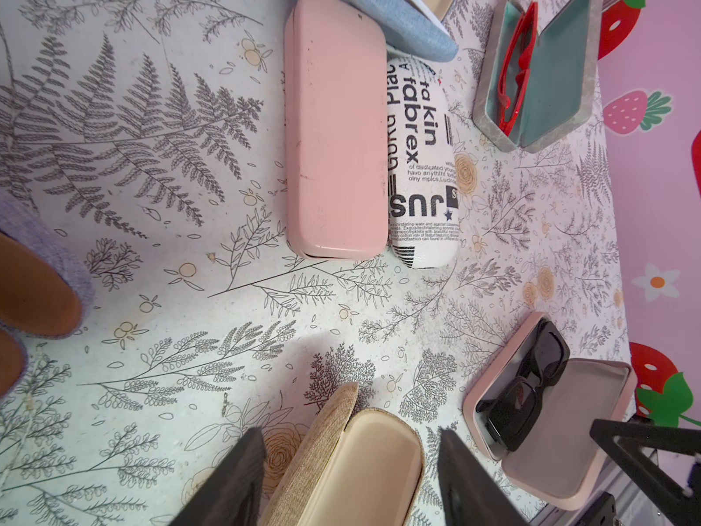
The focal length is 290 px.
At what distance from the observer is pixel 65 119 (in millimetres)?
157

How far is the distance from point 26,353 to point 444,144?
27.2 cm

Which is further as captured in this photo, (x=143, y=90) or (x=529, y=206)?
(x=529, y=206)

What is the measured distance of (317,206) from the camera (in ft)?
0.61

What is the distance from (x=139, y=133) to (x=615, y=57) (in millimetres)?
743

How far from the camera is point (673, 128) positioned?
0.47 meters

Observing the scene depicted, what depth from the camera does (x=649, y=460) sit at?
0.22m

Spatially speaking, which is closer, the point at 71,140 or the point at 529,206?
the point at 71,140

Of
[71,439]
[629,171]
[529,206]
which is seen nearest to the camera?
[71,439]

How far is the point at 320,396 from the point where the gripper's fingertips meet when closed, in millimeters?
125

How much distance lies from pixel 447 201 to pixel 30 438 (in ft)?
0.90

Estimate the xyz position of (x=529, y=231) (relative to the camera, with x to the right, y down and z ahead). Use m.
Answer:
(0.219, -0.035, 0.353)

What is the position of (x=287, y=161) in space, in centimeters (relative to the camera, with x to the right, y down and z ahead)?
(-4.3, -6.4, 20.3)

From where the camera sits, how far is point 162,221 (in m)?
0.17

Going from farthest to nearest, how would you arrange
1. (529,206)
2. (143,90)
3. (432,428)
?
(529,206) > (432,428) > (143,90)

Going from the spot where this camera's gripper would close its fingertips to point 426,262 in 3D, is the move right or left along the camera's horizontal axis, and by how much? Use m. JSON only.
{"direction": "right", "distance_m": 0.057}

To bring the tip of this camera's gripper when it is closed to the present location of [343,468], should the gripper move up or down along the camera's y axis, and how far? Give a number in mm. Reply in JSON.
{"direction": "down", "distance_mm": 88}

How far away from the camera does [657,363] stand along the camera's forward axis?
50.0 cm

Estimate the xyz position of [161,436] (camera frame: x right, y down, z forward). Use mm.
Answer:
(-105, 90, 164)

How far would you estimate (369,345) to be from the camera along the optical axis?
0.23m

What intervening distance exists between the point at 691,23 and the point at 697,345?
0.47 m

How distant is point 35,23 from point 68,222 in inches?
3.66

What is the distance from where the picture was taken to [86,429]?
15.0cm

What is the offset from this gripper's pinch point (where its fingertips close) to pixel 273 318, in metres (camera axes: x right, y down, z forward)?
(-0.055, -0.018, 0.105)

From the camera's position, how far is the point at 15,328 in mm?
140

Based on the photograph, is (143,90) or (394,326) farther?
(394,326)

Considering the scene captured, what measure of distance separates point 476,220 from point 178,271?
27.2 cm
